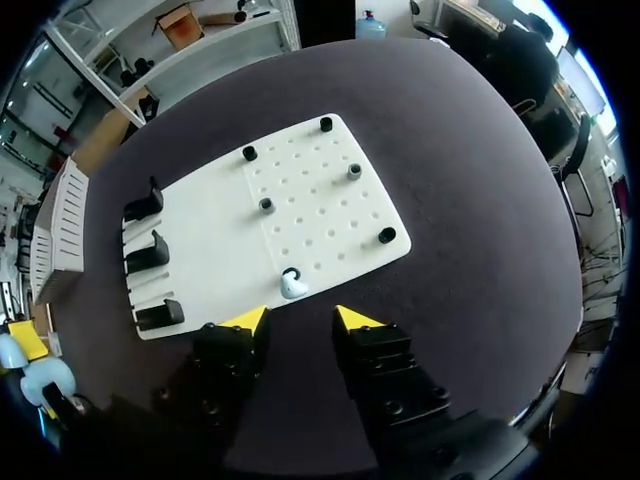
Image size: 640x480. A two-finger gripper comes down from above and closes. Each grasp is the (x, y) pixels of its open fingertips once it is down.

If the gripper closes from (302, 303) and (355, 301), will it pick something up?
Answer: No

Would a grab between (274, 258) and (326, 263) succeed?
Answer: No

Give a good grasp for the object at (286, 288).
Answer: [[273, 286], [325, 288]]

